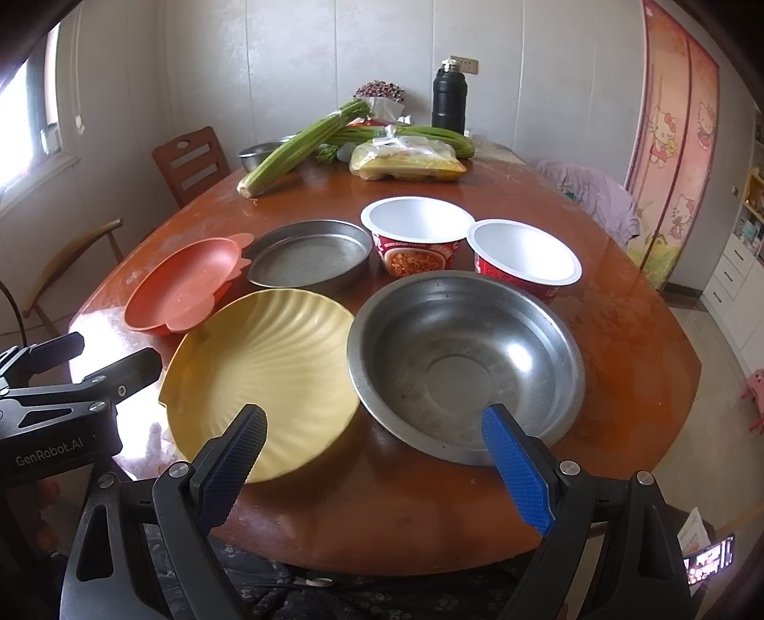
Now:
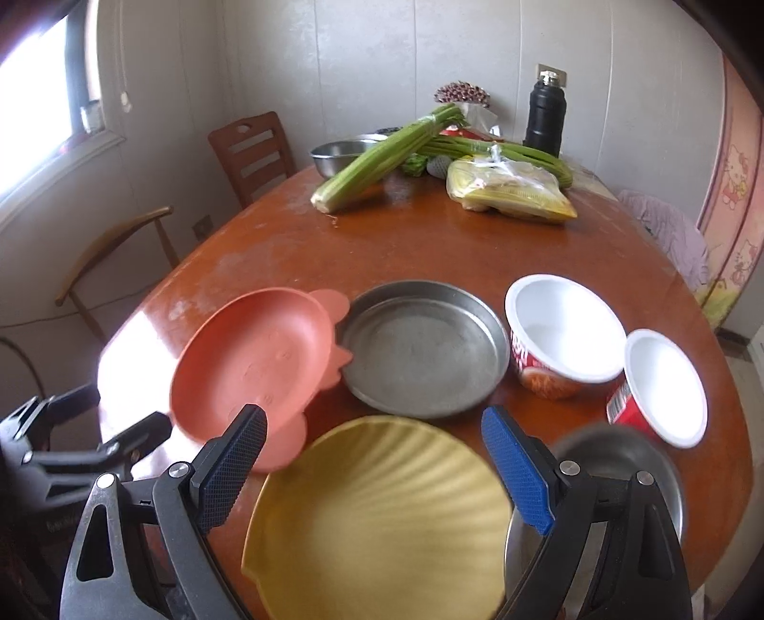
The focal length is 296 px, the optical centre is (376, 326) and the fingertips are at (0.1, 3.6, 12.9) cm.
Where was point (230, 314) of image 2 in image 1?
[169, 264]
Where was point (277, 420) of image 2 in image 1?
[193, 304]
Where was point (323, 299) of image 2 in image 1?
[236, 238]
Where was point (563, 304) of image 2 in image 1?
[417, 211]
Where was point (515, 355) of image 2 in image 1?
[377, 247]
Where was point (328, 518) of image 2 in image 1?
[229, 370]
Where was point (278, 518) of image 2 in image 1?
[192, 370]
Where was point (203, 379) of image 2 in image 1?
[149, 309]
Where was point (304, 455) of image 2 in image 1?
[210, 319]
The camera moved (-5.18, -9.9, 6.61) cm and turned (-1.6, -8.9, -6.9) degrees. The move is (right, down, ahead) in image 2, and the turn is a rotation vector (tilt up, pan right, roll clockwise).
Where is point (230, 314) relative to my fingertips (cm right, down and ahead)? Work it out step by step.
Same point in image 1: (169, 264)
Lens distortion: too large to triangulate
Depth by eye ≈ 24.8 cm
Right of the camera ≈ -13.4 cm
Down from the camera ≈ -1.1 cm
Offset = (right, down, depth) − fingertips = (-13.4, -1.1, 24.8) − (0.1, 3.6, 12.9) = (-13.5, -4.7, 11.9) cm
If I closed now, would that point be between the fingertips? no
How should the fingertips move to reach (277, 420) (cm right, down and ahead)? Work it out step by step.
Same point in image 1: (193, 304)
Lens distortion: too large to triangulate
Depth by eye ≈ 18.0 cm
Right of the camera ≈ -6.5 cm
Down from the camera ≈ 6.2 cm
Offset = (right, down, depth) − fingertips = (-6.5, 6.2, 18.0) − (0.1, 3.6, 12.9) = (-6.6, 2.6, 5.1) cm
If I closed now, would that point be between the fingertips? no
